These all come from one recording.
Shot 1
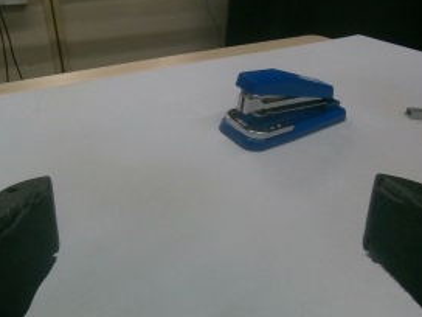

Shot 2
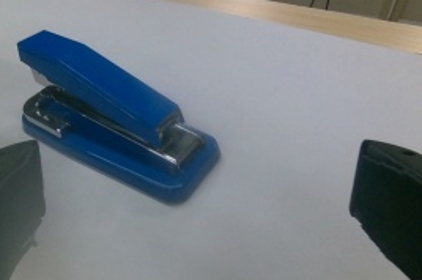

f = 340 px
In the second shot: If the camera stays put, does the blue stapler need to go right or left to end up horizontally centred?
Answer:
right
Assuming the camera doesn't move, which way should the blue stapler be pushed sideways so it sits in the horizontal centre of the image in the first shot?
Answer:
left
